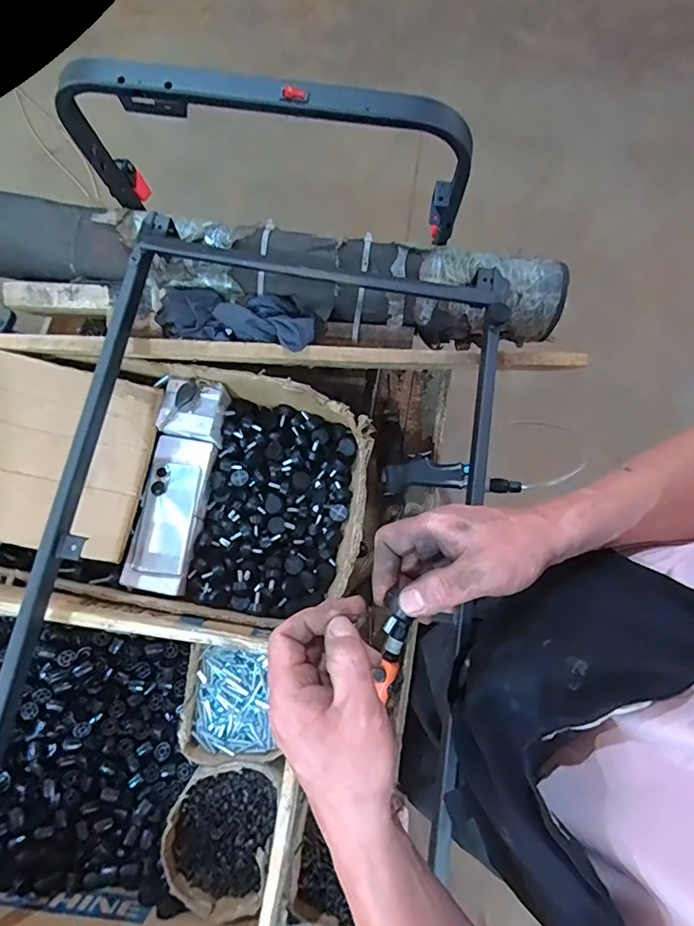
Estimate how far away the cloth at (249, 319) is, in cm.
68.9
